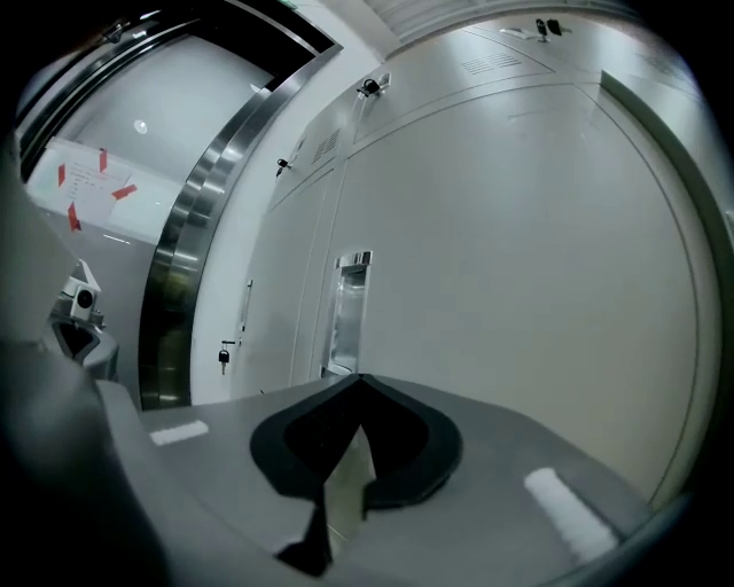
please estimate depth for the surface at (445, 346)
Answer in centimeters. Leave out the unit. 8.2
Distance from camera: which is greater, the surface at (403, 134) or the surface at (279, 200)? surface at (279, 200)
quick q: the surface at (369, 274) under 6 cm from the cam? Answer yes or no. No
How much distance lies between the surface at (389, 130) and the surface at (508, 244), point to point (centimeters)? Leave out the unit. 18.1
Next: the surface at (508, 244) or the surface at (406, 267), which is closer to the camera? surface at (508, 244)
